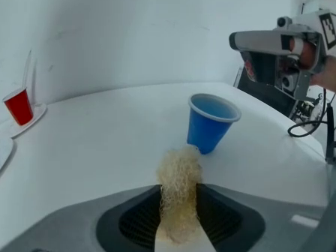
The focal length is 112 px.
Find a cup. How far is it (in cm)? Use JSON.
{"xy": [211, 122], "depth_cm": 13.6}
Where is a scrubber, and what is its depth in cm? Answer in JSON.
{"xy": [179, 180], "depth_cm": 10.1}
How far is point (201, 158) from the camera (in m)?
0.179
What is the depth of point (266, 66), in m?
0.151
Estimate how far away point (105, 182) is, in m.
0.126
